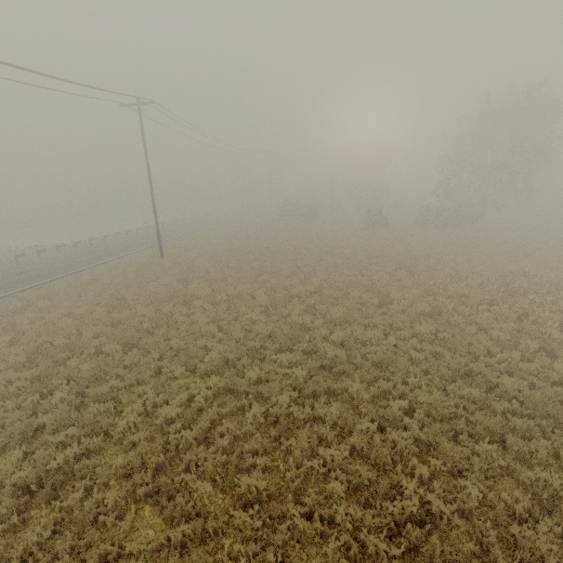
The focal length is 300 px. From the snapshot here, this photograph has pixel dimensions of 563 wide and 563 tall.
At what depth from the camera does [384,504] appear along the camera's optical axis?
17.7 feet

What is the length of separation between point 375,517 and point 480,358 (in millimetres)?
6932

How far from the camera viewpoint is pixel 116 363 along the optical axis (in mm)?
10398

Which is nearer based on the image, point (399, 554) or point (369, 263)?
point (399, 554)

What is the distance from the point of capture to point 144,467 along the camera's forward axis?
258 inches

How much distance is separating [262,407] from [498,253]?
81.0 feet

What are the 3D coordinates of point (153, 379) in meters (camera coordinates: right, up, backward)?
(-3.98, -3.06, -9.33)

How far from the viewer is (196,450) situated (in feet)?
22.4

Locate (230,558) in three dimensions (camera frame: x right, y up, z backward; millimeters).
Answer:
(-863, -4757, -5082)

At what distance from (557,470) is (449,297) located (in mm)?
10306

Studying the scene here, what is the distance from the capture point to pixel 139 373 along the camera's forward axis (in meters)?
9.77

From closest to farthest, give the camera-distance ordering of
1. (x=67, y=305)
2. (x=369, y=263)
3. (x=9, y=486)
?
(x=9, y=486)
(x=67, y=305)
(x=369, y=263)

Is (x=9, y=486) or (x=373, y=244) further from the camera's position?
(x=373, y=244)

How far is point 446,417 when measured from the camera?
769 centimetres

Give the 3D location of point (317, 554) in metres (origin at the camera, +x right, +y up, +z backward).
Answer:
(0.62, -4.70, -5.08)

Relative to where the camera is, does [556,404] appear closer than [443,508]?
No

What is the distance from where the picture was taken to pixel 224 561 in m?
4.92

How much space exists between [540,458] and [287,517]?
5616 mm

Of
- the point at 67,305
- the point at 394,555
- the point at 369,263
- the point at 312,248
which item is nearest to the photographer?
the point at 394,555
